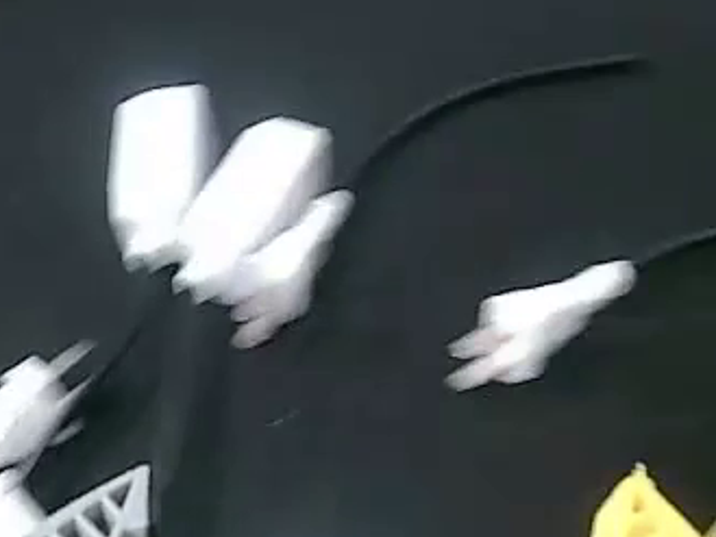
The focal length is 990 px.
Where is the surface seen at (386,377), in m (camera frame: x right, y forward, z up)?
(0.008, 0.270, -0.029)

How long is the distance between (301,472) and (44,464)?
6.9 cm

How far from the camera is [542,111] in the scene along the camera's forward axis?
328mm

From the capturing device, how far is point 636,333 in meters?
0.277

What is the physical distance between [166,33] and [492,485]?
0.672 ft

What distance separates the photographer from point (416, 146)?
321 millimetres

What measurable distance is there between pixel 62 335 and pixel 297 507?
0.088 metres

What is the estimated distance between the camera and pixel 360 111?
331 millimetres

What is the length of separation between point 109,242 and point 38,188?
37 mm

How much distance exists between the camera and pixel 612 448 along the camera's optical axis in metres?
0.257

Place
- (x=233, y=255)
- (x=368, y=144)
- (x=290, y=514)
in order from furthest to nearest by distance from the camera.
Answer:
(x=368, y=144), (x=233, y=255), (x=290, y=514)

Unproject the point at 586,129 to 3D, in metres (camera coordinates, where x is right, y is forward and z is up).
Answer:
(0.069, 0.323, 0.042)

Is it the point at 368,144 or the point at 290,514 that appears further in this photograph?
the point at 368,144

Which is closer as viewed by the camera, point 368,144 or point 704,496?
point 704,496

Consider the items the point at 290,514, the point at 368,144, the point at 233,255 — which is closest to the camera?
the point at 290,514

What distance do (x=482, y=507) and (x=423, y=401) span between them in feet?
0.106

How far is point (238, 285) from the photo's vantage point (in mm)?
276

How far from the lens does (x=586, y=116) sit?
32.6 centimetres

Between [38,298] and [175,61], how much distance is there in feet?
0.354

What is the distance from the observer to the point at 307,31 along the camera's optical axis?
0.356 m

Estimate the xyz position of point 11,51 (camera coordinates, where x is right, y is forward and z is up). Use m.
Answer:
(-0.128, 0.358, 0.081)

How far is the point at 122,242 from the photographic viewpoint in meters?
0.300
